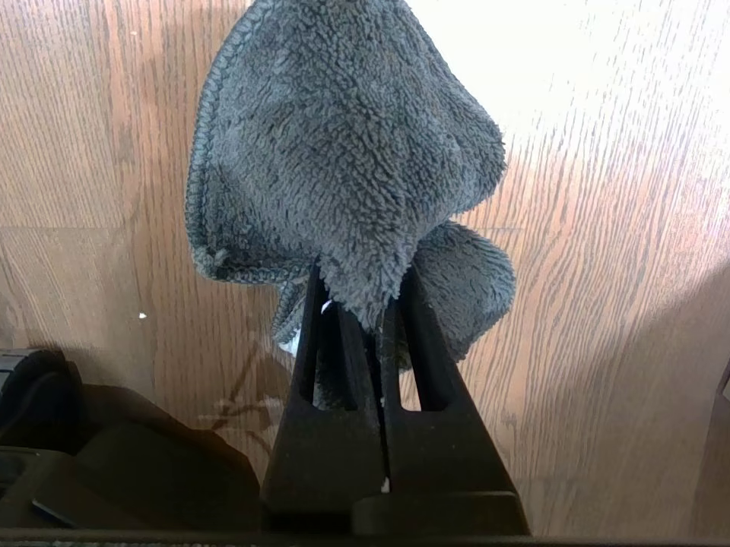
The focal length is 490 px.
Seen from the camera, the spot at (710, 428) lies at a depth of 0.57 m.
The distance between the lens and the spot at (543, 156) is 0.44 m.
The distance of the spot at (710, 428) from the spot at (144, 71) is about 0.68 m.
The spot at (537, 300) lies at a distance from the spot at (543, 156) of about 0.14 m.
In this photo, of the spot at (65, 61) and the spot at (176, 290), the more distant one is the spot at (176, 290).
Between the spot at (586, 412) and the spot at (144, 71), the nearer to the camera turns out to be the spot at (144, 71).
